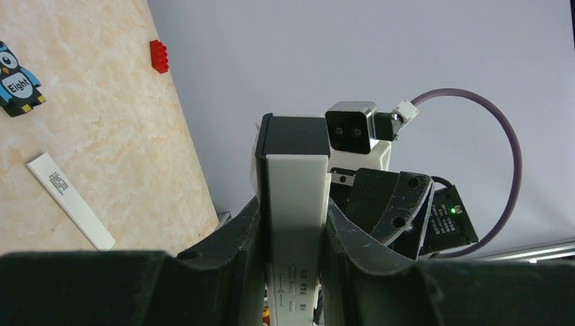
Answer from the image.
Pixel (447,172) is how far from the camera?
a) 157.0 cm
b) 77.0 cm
b) 77.0 cm

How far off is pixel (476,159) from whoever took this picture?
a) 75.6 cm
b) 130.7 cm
a) 75.6 cm

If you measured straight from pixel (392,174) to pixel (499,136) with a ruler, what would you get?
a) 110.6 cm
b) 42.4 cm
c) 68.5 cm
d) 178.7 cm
c) 68.5 cm

